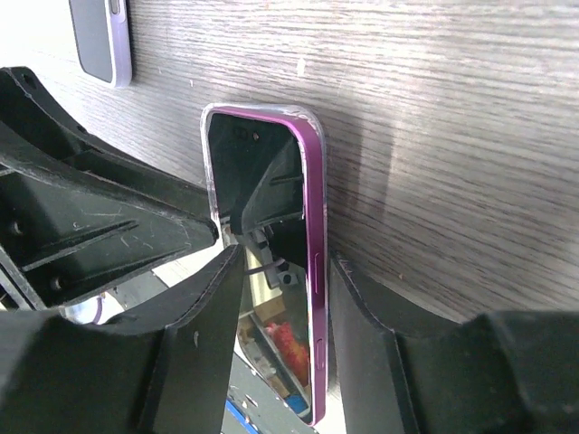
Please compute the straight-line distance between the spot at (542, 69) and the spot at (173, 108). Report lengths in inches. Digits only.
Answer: 7.2
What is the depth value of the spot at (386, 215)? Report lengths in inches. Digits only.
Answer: 5.0
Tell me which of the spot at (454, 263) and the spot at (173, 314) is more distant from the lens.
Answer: spot at (454, 263)
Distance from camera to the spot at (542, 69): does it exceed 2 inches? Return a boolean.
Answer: True
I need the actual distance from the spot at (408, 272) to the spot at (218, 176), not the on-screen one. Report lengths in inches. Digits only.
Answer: 3.8
